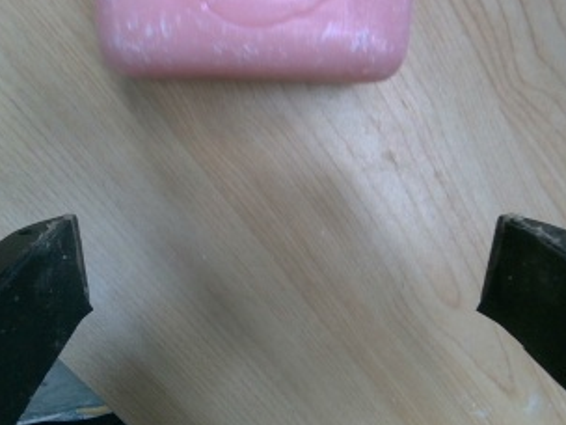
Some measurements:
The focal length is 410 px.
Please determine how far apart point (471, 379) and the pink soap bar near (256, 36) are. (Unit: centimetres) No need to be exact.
15 centimetres
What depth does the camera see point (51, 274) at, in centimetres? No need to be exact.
7 centimetres
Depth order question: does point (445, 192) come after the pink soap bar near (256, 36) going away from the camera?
yes
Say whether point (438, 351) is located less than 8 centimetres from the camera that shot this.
no
